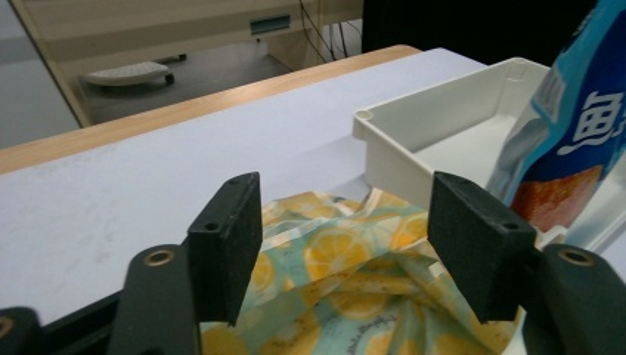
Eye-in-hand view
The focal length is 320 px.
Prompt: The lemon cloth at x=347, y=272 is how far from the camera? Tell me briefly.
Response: The lemon cloth at x=347, y=272 has a depth from the camera of 20.4 centimetres.

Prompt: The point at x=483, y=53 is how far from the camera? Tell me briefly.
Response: The point at x=483, y=53 has a depth from the camera of 126.8 centimetres.

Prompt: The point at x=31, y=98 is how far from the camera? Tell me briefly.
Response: The point at x=31, y=98 has a depth from the camera of 113.6 centimetres.

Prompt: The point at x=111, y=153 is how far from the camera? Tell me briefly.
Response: The point at x=111, y=153 has a depth from the camera of 39.0 centimetres.

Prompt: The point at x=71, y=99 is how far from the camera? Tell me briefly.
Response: The point at x=71, y=99 has a depth from the camera of 121.9 centimetres.

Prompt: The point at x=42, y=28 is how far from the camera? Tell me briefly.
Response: The point at x=42, y=28 has a depth from the camera of 107.7 centimetres.

